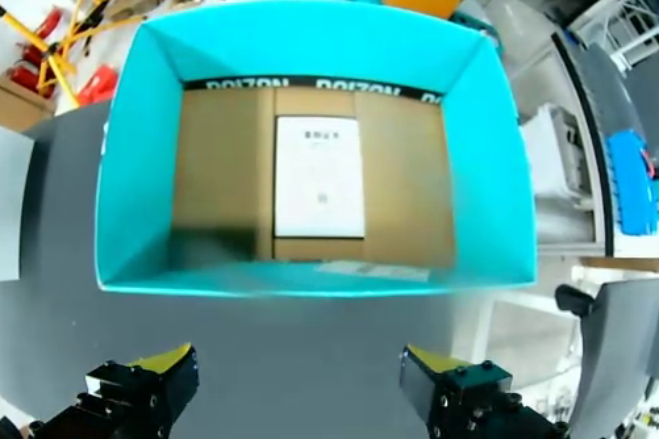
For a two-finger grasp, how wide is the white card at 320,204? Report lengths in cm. 11.1
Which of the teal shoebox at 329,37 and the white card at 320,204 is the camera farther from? white card
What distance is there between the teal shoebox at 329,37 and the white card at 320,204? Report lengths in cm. 20.8
